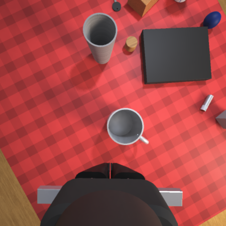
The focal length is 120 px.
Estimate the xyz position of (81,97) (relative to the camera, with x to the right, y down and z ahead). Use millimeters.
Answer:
(-90, -45, 337)

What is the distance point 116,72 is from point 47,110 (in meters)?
0.22

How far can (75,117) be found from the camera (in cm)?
33.6

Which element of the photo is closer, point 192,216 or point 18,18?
point 18,18

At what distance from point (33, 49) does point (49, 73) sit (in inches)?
3.17

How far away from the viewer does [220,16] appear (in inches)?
12.72

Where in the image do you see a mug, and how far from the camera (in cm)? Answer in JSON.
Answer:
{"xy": [126, 126], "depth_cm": 34.1}

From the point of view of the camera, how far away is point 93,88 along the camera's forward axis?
13.37 inches

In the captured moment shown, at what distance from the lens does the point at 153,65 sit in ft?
1.08

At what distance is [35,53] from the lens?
0.33 metres

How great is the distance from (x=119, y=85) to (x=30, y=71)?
0.834 feet

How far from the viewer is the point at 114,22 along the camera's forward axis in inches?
9.36

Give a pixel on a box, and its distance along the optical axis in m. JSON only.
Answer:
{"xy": [175, 55], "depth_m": 0.333}

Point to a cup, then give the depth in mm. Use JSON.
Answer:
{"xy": [100, 35], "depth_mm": 292}

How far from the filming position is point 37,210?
0.33m

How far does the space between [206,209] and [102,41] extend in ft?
1.87

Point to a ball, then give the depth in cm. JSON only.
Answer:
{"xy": [212, 20], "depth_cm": 32.7}

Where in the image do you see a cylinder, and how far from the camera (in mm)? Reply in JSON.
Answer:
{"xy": [131, 44], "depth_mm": 324}

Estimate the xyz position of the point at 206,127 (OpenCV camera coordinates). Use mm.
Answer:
(279, 43, 360)

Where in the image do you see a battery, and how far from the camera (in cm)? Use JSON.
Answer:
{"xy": [206, 102], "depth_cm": 34.7}

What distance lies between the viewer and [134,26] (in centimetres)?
34.8
